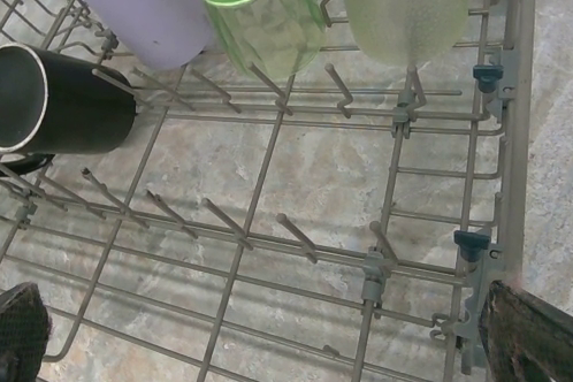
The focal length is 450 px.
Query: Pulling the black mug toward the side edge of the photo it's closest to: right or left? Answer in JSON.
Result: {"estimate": "left"}
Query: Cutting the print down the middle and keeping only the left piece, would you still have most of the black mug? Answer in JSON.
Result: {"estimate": "yes"}
